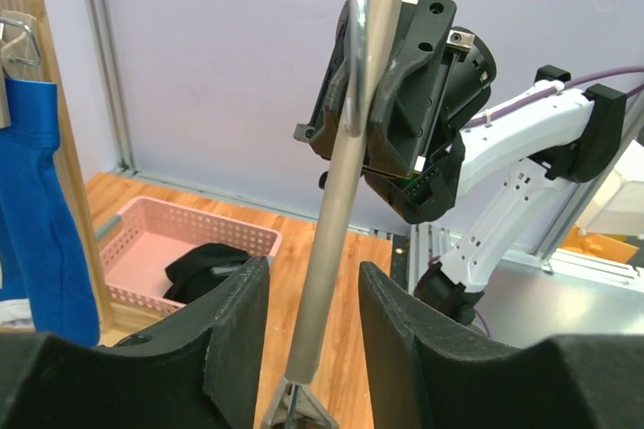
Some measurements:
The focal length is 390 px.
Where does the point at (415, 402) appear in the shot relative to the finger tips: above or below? below
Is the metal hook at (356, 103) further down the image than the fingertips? no
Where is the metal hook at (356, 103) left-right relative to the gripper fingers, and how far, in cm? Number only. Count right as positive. 1.6
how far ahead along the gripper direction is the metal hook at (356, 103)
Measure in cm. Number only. 4.1
